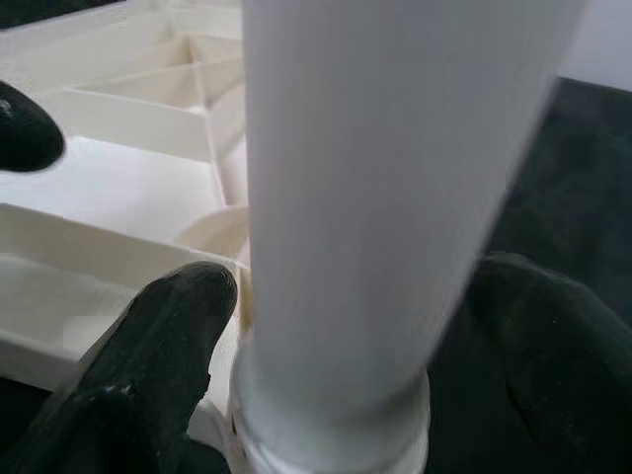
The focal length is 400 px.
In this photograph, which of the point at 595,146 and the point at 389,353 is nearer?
the point at 389,353

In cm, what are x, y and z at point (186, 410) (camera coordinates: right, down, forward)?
(-2.1, 3.0, 6.7)

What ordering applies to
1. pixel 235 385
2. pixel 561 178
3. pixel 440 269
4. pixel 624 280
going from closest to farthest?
pixel 440 269 → pixel 235 385 → pixel 624 280 → pixel 561 178

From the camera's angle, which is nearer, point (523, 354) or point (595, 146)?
point (523, 354)

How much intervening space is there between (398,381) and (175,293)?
4.4 cm

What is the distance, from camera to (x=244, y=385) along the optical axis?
3.57 inches

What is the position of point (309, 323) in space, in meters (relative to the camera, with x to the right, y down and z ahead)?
(-0.001, 0.015, 0.067)

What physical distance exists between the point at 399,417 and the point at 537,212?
25.6 cm

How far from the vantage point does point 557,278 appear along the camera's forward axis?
0.247ft

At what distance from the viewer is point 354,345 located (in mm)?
66

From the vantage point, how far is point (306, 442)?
0.268ft

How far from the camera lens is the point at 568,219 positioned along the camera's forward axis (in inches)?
11.08

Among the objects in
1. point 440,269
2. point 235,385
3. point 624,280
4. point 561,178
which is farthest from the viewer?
point 561,178

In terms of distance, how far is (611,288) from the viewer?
8.86 inches

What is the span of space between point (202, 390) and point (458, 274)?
0.161 ft

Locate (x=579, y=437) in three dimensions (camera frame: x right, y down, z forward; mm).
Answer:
(41, 32, 62)

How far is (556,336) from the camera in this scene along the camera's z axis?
0.069m

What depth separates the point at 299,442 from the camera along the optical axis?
82mm

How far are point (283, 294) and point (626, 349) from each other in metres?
0.054

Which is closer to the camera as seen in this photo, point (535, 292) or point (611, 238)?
point (535, 292)

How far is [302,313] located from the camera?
6.7 centimetres
